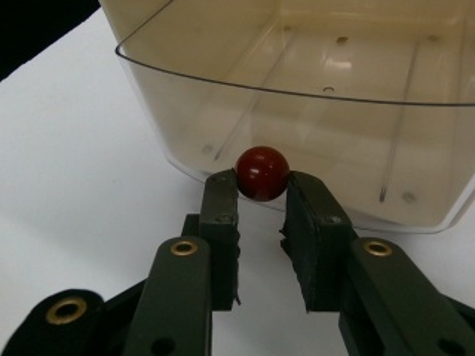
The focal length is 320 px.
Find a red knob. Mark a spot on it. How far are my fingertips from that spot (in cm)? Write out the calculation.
Where the fingertips would meet: at (261, 196), depth ≈ 11.2 cm
Red knob: at (261, 172), depth ≈ 10.2 cm
Forward = object depth − fingertip depth = 10.2 − 11.2 = -1.0 cm
Right of the fingertips ≈ 0.0 cm
Down from the fingertips ≈ -0.8 cm
Distance = √(forward² + right² + down²) = √((-1.0)² + 0.0² + (-0.8)²) = 1.3 cm
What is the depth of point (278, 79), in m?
0.225
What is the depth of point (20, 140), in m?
0.229
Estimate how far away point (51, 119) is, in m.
0.238
